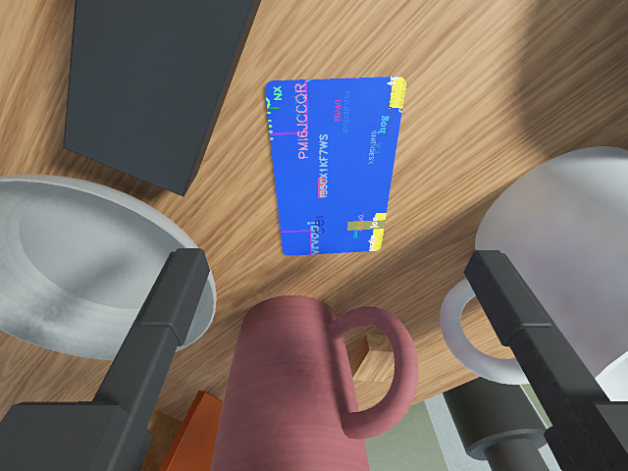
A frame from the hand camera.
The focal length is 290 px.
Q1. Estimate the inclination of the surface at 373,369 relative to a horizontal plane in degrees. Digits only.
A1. 0

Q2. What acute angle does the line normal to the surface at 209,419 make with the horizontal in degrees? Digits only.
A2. 21

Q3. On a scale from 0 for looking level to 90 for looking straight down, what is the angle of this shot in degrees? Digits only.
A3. 53

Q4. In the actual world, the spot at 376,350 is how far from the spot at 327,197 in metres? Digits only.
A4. 0.121

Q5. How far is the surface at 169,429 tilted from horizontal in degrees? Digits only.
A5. 90

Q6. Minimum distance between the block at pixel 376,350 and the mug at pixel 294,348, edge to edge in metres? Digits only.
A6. 0.020

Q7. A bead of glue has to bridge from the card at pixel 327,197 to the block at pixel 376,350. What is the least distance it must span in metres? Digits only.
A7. 0.079

